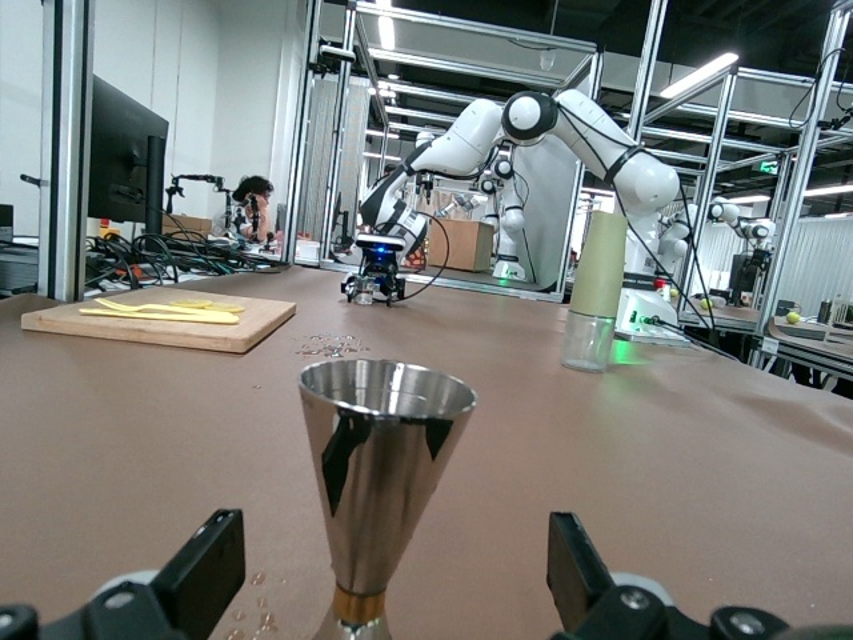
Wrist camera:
How far is the jigger from the end effector fingertips?
1) 0.031 m
2) 0.044 m
3) 0.063 m
Answer:
3)
